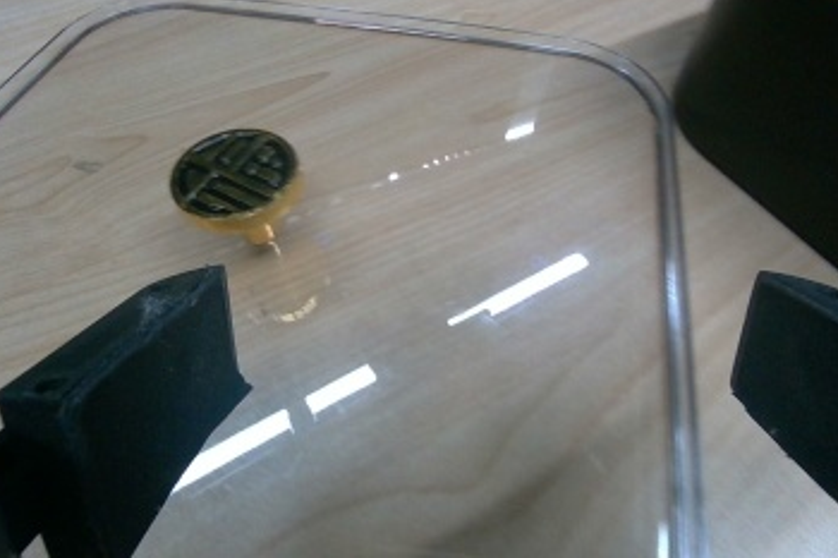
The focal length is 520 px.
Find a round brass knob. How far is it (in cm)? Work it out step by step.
Location: (235, 180)
Edge pixels: (185, 153), (289, 206)
Apparent size = sqrt((289 - 185)^2 + (206 - 153)^2) = 117 px
Real size: about 3.1 cm
Distance from the camera = focal length * real size / apparent size = 520 * 3.1 / 117 = 13.8 cm
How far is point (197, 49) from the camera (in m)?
0.216
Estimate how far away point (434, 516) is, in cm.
11.9
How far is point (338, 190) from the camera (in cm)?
17.4
